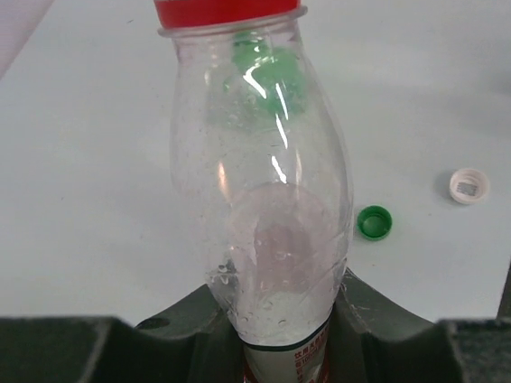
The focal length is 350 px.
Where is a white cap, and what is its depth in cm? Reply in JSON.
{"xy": [468, 183], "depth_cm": 30.7}
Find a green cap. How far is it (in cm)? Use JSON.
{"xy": [374, 219], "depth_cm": 31.4}
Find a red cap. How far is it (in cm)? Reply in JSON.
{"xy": [211, 9], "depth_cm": 6.9}
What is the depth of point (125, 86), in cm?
45.0
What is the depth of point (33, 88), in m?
0.492
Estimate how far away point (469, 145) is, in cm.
31.9
